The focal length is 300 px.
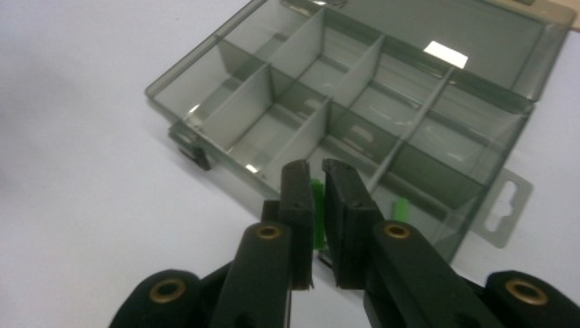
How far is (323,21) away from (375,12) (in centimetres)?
7.4

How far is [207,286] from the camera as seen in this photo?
61 millimetres

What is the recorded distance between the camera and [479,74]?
227 mm

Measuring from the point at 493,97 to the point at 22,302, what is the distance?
1.012 ft

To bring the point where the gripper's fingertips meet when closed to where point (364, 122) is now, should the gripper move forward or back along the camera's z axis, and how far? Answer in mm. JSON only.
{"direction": "forward", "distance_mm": 58}

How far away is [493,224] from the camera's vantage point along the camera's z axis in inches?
5.69

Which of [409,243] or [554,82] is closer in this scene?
[409,243]

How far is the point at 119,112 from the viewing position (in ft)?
0.766

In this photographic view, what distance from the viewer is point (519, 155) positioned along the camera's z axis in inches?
7.80

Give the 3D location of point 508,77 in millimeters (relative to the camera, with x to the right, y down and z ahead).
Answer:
(166, -67, 224)

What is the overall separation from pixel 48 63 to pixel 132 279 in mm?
215

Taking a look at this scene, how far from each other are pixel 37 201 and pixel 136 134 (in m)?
0.079

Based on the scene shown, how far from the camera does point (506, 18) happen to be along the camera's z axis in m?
0.247

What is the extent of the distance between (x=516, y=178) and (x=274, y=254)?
153 millimetres

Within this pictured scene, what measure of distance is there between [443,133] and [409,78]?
0.047 meters

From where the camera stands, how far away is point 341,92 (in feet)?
0.613

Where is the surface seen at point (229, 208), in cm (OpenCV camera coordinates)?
(-3.9, 2.8, 19.5)

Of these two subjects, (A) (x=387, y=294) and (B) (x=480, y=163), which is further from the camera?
(B) (x=480, y=163)

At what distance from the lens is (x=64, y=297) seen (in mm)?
177

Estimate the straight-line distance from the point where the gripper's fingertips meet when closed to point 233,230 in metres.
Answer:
0.094

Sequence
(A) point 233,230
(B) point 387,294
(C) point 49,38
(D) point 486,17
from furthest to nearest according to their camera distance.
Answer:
(C) point 49,38
(D) point 486,17
(A) point 233,230
(B) point 387,294

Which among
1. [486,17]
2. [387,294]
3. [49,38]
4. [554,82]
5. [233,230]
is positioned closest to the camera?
[387,294]

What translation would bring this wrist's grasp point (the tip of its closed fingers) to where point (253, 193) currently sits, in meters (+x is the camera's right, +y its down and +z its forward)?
(-0.033, 0.010, 0.086)

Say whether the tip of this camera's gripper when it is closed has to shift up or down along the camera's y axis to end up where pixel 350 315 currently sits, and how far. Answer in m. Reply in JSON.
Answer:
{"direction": "down", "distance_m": 0.075}

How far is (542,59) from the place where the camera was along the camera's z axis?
228 mm

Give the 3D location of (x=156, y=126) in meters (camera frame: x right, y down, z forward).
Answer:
(-0.101, -0.030, 0.226)

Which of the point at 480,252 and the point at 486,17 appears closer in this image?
the point at 480,252
